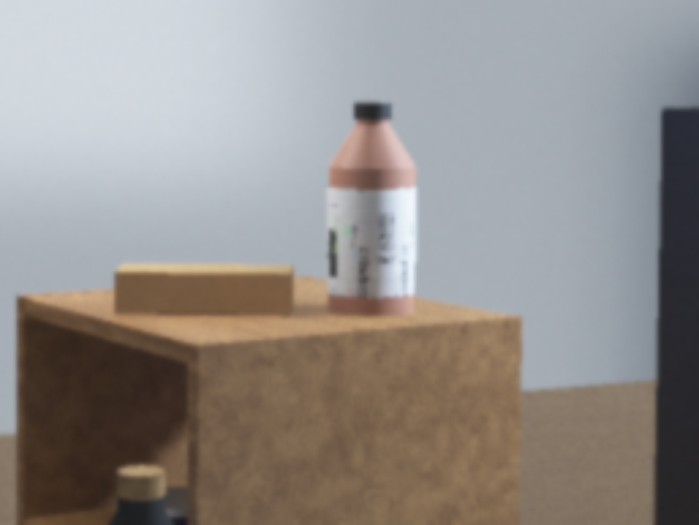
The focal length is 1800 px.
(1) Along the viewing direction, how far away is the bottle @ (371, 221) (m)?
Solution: 1.39 m
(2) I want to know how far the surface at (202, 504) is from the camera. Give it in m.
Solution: 1.26 m
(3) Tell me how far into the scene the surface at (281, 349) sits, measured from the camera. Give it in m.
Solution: 1.28 m
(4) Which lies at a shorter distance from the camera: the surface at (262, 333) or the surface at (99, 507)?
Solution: the surface at (262, 333)
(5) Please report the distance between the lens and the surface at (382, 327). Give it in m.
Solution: 1.33 m
